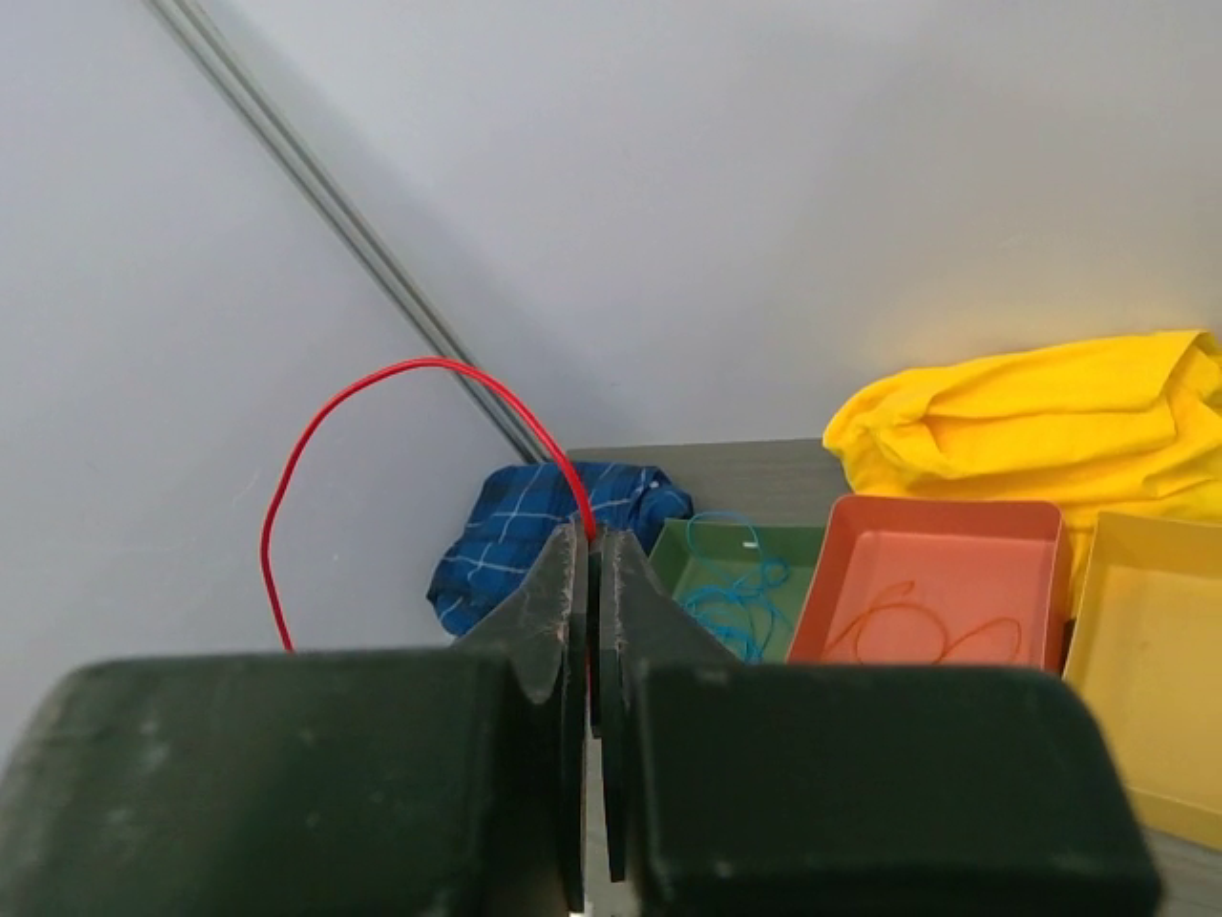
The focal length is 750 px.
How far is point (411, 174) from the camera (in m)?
0.802
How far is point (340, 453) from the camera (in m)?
0.889
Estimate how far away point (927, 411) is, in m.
0.615
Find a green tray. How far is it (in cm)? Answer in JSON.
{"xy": [722, 543], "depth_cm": 76.3}
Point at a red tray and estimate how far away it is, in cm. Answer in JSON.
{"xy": [923, 581], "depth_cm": 64.0}
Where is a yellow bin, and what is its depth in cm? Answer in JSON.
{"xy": [1142, 663], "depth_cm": 52.3}
